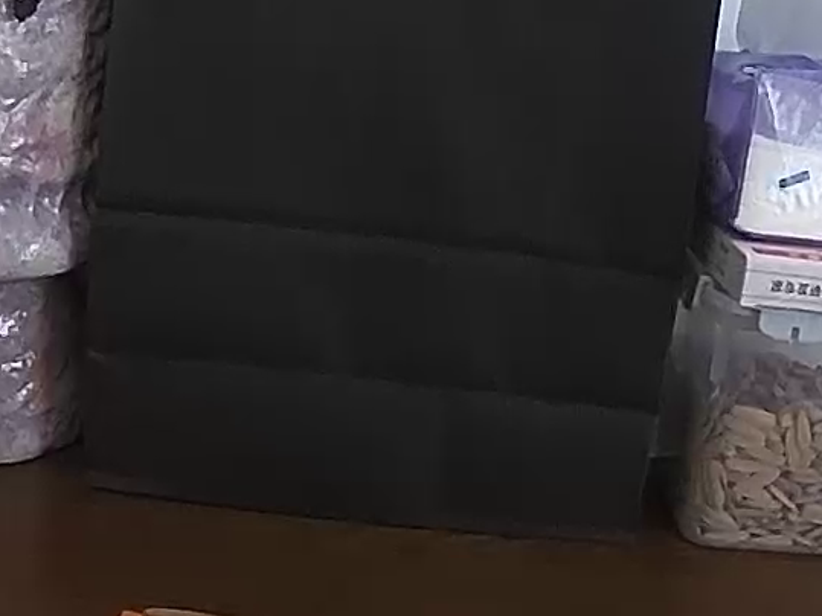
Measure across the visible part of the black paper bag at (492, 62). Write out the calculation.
Real size ≈ 24.7 cm
Endpoints: (113, 17), (704, 88)
Size in the image = sqrt((704 - 113)^2 + (88 - 17)^2) = 595 px
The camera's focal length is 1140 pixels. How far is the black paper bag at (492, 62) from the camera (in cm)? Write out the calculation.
Depth = focal length * real size / size in the image = 1140 * 24.7 / 595 = 47.3 cm
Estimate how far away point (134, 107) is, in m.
0.461
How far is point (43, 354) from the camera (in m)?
0.512
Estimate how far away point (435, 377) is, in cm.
49.3
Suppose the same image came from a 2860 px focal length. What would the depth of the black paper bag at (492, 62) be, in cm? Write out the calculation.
Depth = focal length * real size / size in the image = 2860 * 24.7 / 595 = 118.7 cm
